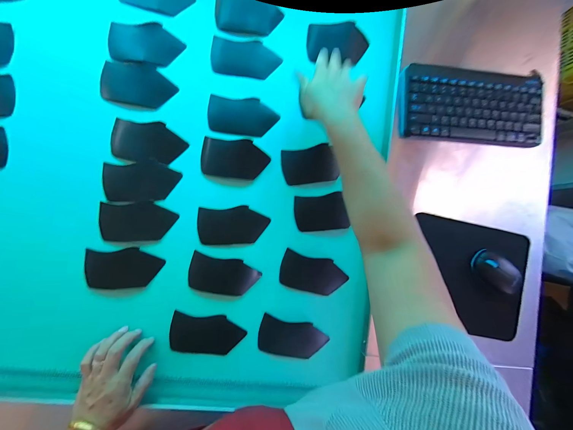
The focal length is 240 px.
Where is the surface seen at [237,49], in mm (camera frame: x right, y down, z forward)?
(-94, -318, 470)

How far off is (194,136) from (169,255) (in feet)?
0.724

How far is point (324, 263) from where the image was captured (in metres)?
0.470

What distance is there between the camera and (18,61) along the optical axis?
430 millimetres

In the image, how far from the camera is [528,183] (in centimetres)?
55.3

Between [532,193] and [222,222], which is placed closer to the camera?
[222,222]

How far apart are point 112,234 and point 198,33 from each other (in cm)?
40.8

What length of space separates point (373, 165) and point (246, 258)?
0.276 metres

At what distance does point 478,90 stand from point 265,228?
48.6 centimetres

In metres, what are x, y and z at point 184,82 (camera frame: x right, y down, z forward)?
(-0.191, -0.249, 0.457)

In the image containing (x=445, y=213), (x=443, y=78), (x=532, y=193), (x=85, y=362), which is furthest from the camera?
(x=445, y=213)

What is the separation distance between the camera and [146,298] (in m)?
0.436

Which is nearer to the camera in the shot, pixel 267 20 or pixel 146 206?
pixel 146 206

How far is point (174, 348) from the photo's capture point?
434 mm

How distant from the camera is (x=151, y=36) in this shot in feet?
1.486

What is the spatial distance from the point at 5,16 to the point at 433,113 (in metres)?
0.786

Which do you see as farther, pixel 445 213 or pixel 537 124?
pixel 445 213

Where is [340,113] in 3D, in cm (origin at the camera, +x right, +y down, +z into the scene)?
(7.4, -13.9, 33.4)

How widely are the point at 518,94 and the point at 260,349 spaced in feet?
2.294

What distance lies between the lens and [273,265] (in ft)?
1.522

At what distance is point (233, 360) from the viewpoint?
447mm

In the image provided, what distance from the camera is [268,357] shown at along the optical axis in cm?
45.4

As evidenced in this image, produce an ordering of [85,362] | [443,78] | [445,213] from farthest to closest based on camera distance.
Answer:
1. [445,213]
2. [443,78]
3. [85,362]
